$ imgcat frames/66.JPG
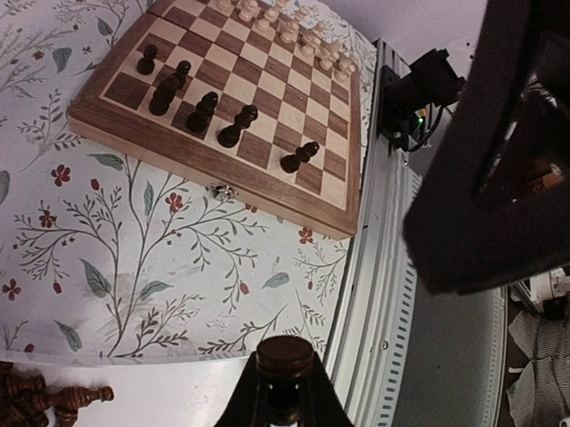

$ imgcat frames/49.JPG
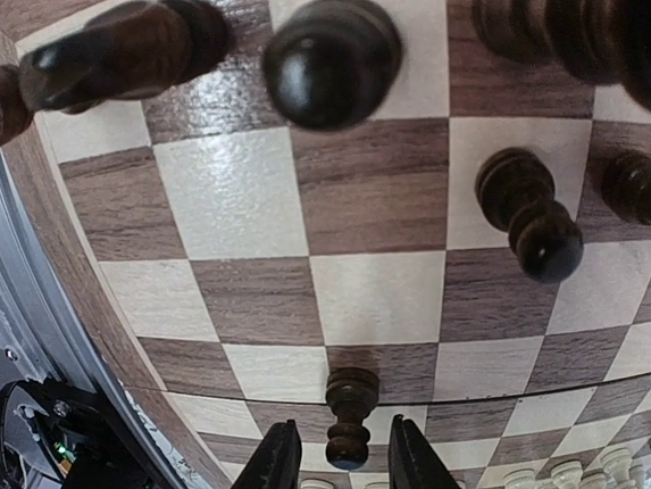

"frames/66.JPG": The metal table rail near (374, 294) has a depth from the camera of 0.329 m.
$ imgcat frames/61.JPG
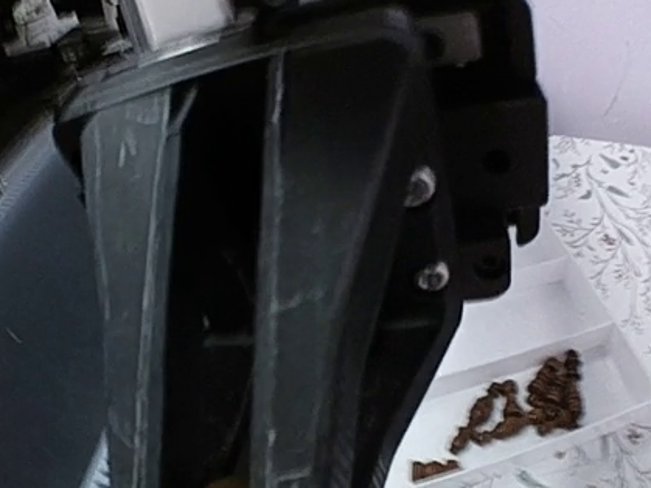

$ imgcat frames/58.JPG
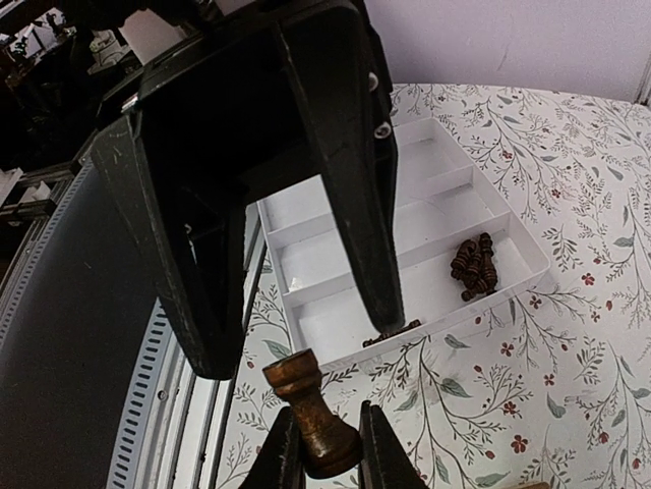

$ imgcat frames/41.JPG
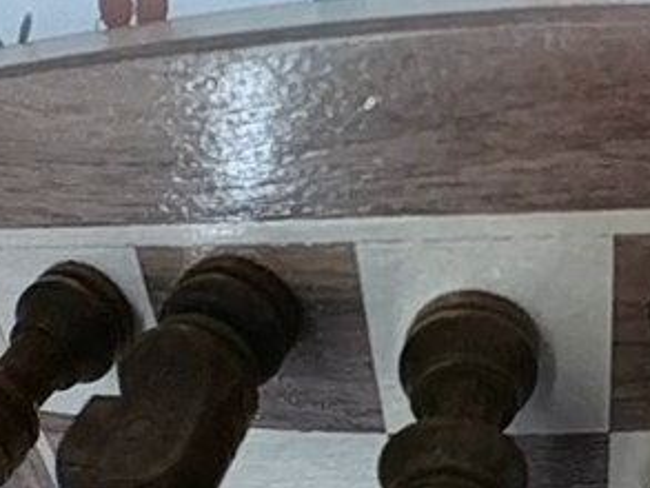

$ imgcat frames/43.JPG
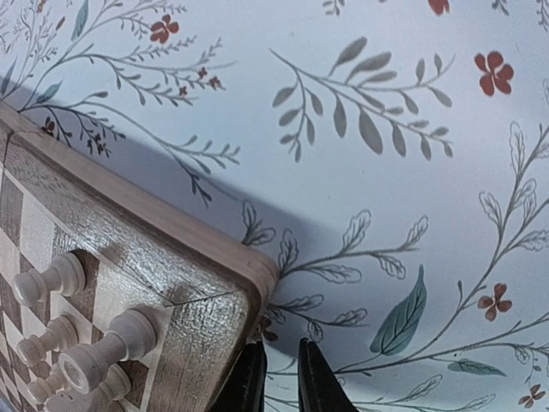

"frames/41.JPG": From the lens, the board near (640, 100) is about 0.074 m away.
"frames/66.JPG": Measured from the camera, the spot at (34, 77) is 0.188 m away.
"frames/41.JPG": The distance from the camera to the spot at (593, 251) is 0.083 m.
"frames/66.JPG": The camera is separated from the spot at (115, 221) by 0.205 m.
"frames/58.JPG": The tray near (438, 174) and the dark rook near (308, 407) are 0.406 m apart.
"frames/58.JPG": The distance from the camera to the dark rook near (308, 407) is 0.076 m.
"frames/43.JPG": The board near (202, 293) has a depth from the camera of 0.079 m.
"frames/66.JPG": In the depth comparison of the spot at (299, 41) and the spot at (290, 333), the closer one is the spot at (290, 333).
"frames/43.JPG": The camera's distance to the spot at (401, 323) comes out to 0.089 m.
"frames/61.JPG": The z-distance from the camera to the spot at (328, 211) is 0.066 m.
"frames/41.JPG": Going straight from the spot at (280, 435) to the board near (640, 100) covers 0.068 m.
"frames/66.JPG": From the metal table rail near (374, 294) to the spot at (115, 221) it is 0.277 m.
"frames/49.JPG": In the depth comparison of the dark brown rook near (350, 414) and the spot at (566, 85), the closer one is the spot at (566, 85).
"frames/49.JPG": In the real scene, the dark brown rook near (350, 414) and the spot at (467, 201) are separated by 0.063 m, point to point.
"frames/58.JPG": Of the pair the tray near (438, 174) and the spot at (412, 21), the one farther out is the spot at (412, 21).
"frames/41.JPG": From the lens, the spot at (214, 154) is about 0.090 m away.
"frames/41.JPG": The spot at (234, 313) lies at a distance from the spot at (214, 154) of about 0.019 m.
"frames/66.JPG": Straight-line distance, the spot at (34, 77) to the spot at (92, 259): 0.172 m.
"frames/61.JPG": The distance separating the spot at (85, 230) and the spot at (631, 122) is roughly 0.761 m.
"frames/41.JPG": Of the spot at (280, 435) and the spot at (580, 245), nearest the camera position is the spot at (580, 245).
